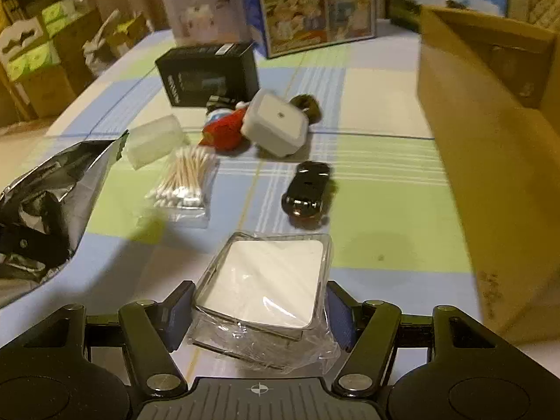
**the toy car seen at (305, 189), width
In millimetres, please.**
about 31 mm

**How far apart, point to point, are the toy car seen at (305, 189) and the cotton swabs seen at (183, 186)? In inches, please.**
about 4.5 in

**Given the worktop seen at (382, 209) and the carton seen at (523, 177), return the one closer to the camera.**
the carton

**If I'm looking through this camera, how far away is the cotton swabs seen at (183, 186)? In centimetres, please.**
about 30.5 cm

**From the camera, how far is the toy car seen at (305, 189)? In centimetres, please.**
about 27.0 cm

